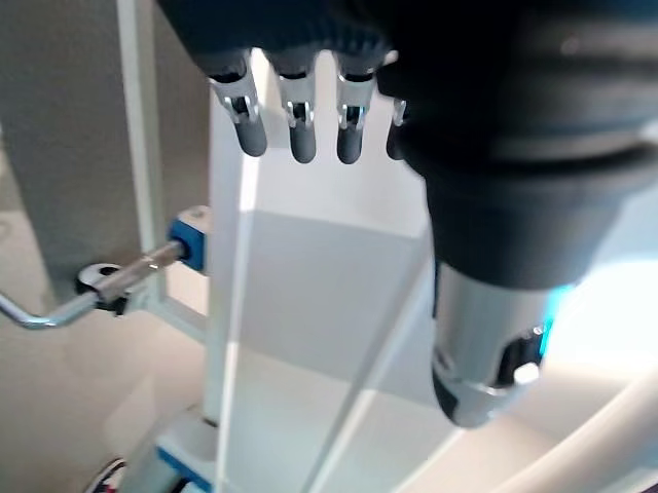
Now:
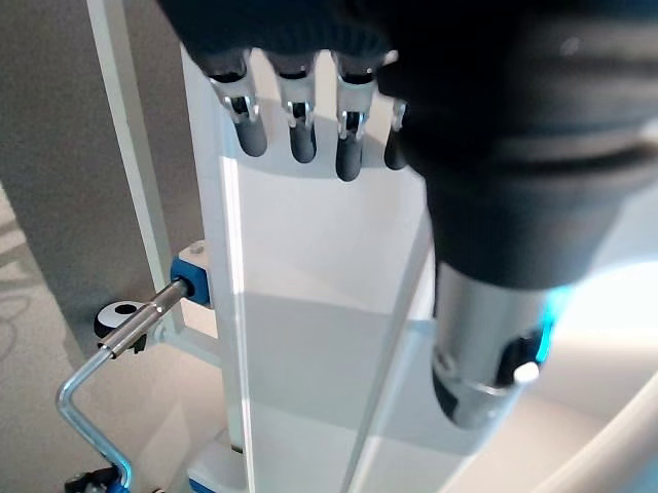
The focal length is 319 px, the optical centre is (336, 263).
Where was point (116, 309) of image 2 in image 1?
[99, 270]
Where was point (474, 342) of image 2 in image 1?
on the gripper
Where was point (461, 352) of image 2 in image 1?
on the gripper
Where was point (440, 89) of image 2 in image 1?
on the gripper
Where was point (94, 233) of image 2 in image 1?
[87, 190]
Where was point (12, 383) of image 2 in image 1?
out of view
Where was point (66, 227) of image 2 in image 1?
[60, 179]
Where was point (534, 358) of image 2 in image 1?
on the gripper
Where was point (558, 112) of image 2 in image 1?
on the gripper
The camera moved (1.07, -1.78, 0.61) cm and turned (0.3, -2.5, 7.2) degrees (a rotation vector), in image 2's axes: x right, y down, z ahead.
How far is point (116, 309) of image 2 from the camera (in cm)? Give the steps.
In image 1: (99, 270)
Lens distortion: small
With the camera's turn undone = (99, 270) rotated by (-0.3, 2.5, -7.2) degrees = (123, 299)
Parallax in y = 299 - 309 = -10 px
Pixels from centre = 299 - 263 = 36 px
Depth = (focal length · move down - pixels from centre · move ahead) / parallax = (319 · (-1.78) - 36 · 0.61) / (-10) = (-567.82 - 21.96) / (-10) = -589.78 / (-10) = 59.0 cm
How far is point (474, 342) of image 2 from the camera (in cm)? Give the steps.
In image 1: it moves with the camera, so can't triangulate
Depth ≈ 7.4 cm
